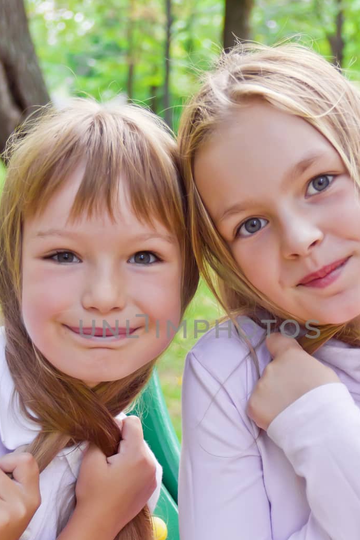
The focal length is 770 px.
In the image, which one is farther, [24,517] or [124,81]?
[124,81]

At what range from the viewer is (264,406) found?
1.28 meters

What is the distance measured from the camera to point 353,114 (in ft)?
4.57

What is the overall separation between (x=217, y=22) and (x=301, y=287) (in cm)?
1773

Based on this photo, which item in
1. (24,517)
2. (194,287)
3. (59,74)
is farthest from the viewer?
(59,74)

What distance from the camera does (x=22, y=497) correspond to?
1.29 meters

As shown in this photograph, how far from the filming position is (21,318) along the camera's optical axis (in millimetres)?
1485

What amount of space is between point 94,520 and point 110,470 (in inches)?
3.7

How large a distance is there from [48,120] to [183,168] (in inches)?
11.7

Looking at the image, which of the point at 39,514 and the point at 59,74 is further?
the point at 59,74

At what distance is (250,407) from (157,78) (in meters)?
19.9

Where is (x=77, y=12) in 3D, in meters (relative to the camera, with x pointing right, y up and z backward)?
(-2.44, 6.10, -18.96)

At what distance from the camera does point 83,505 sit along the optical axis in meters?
1.36

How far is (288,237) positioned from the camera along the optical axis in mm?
1286

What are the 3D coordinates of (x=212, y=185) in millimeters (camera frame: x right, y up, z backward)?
(57, 147, -1371)

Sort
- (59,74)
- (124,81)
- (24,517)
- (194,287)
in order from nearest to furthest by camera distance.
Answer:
(24,517), (194,287), (124,81), (59,74)

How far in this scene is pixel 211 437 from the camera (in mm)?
1312

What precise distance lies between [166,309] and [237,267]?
0.15 meters

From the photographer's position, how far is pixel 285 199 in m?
1.30

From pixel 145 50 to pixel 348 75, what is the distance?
60.4ft

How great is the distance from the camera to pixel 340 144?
4.40 feet

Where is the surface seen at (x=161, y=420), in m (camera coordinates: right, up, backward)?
(-0.05, -0.42, -2.15)

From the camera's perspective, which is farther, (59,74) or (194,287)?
(59,74)
